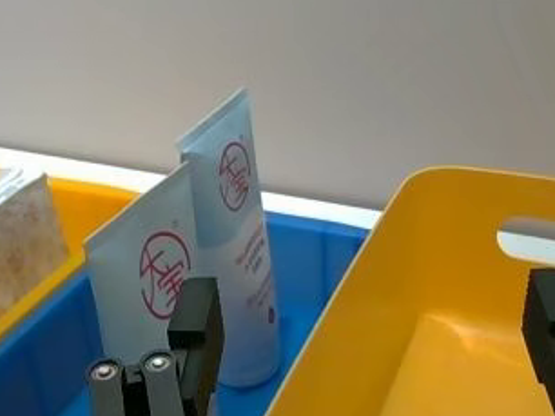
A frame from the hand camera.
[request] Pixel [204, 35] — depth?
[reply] 60.2 centimetres
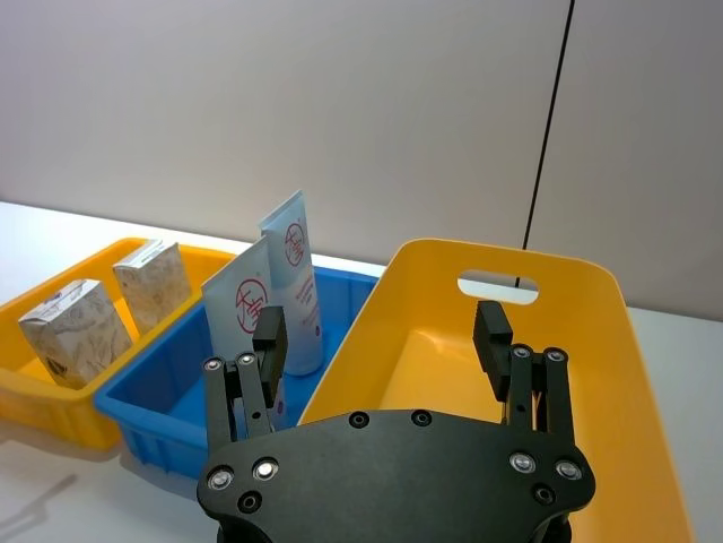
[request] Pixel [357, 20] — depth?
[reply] 46.8 centimetres
